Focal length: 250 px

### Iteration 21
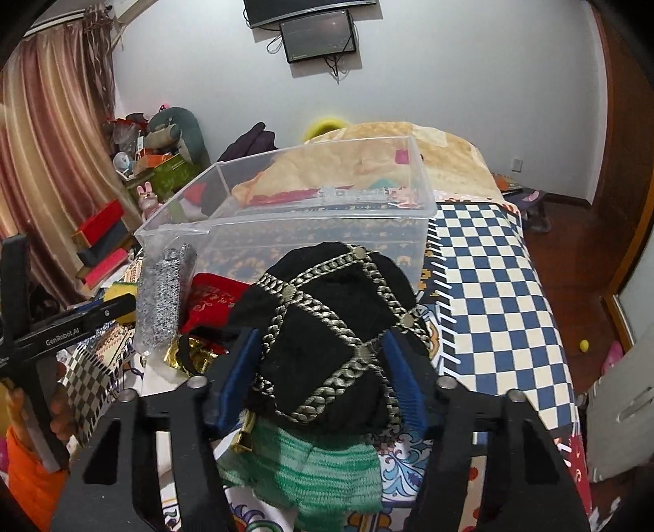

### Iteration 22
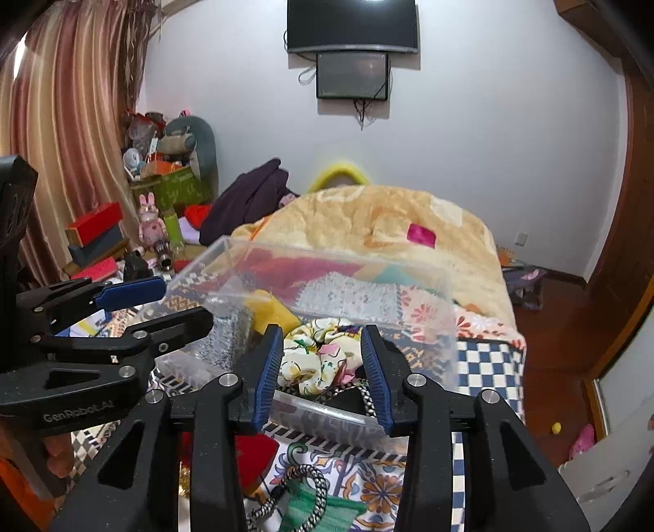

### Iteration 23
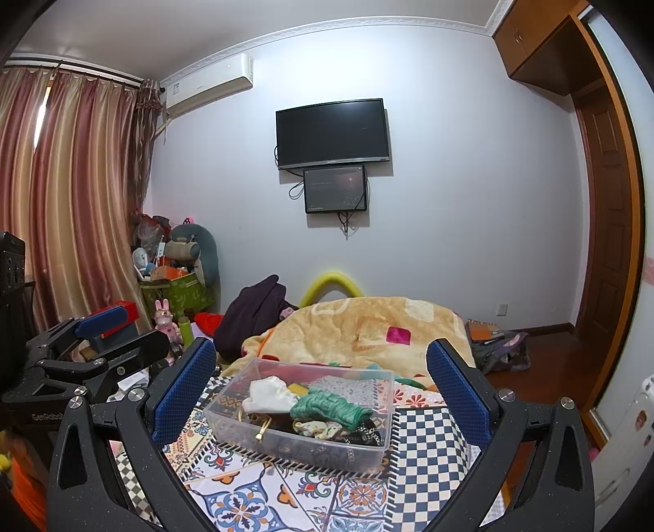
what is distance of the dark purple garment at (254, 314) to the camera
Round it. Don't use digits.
One hundred one centimetres
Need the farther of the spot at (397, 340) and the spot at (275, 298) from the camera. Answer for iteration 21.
The spot at (275, 298)
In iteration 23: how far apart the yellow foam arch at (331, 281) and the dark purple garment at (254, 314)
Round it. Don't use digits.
Seventy-nine centimetres
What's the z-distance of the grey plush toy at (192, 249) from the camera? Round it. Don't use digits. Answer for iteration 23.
One hundred seventy-one centimetres
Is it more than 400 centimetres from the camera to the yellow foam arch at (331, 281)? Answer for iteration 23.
No
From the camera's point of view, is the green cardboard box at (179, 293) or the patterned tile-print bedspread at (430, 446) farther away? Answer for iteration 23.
The green cardboard box
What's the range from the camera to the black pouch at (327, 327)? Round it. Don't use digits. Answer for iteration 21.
Eleven centimetres
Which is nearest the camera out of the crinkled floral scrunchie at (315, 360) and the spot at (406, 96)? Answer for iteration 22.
The crinkled floral scrunchie at (315, 360)
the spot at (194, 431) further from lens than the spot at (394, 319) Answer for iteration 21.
No
